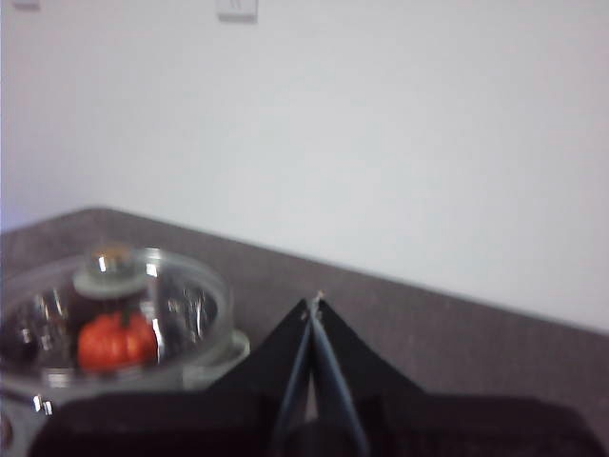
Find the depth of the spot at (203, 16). 83cm
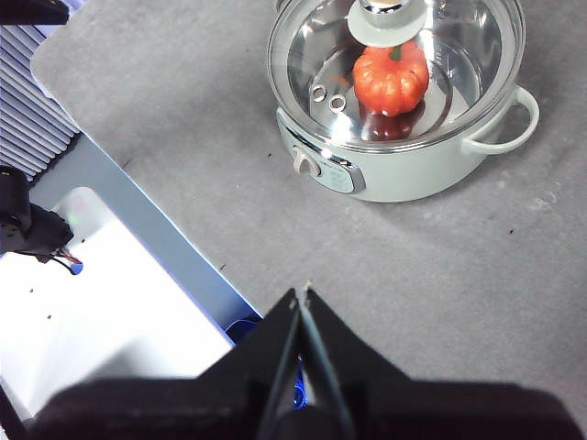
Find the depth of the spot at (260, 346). 9cm
